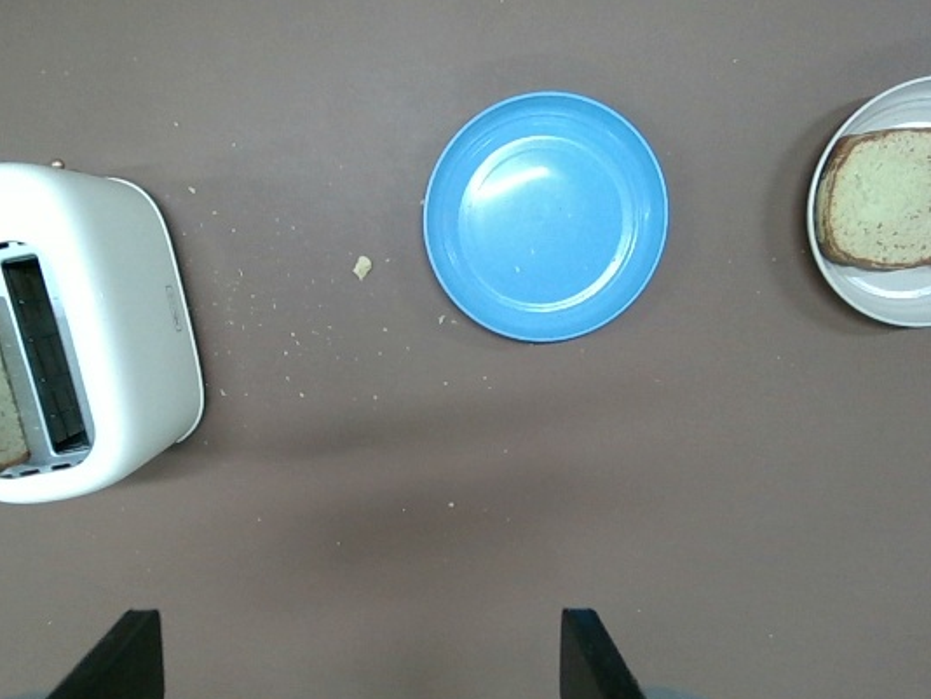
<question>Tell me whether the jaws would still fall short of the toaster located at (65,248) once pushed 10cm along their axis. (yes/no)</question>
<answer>Yes.</answer>
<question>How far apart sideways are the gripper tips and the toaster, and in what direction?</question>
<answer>I'd say 20.5cm to the left.</answer>
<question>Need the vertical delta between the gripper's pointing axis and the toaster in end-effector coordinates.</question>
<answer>Jog 11.4cm up.</answer>
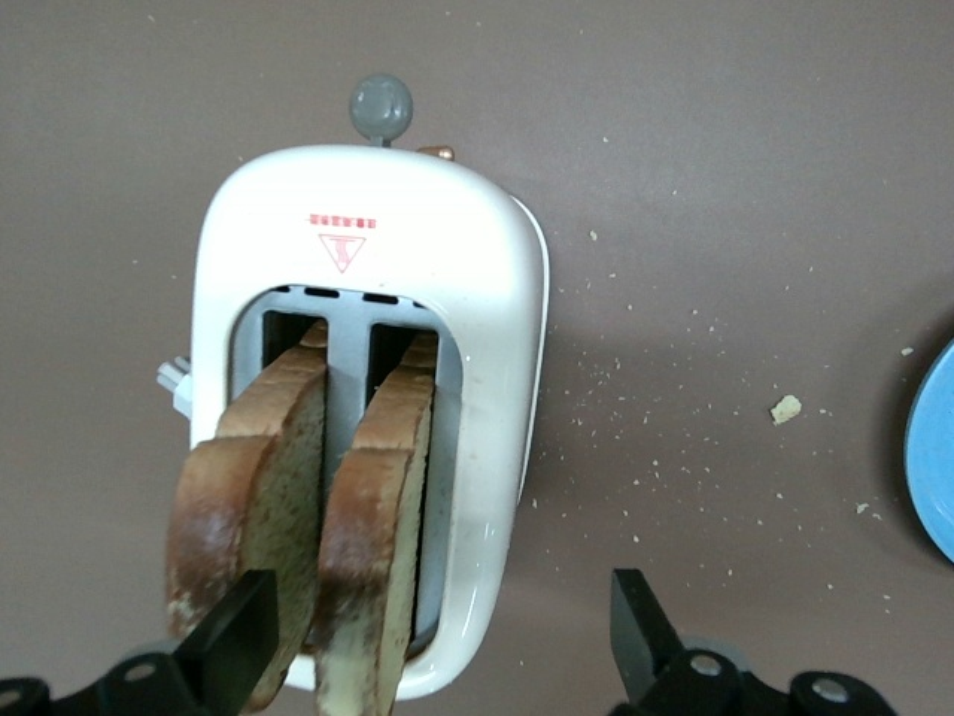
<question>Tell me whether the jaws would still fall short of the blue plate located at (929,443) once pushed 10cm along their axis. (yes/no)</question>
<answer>Yes.</answer>
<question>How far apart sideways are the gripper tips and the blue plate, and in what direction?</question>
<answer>I'd say 27.1cm to the right.</answer>
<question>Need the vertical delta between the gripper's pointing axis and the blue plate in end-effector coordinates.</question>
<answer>Jog 0.1cm up.</answer>
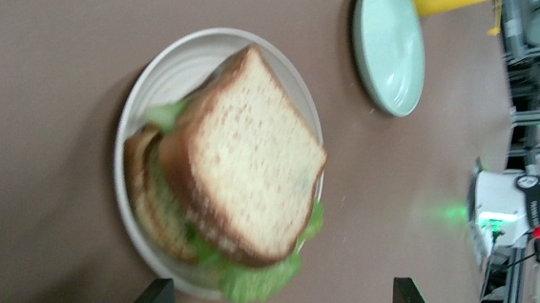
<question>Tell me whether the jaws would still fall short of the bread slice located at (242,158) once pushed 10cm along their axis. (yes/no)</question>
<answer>No.</answer>
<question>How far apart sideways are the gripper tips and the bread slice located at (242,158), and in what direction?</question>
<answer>I'd say 3.1cm to the left.</answer>
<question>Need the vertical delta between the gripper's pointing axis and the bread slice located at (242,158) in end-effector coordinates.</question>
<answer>Jog 4.8cm up.</answer>
